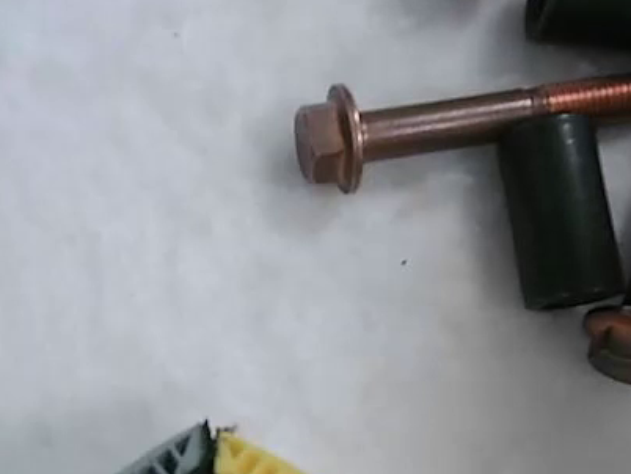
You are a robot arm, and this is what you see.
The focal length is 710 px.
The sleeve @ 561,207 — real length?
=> 4.1 cm
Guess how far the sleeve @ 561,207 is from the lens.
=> 14.8 cm
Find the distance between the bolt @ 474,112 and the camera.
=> 15.5 cm
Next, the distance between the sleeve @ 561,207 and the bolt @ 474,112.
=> 2.8 cm
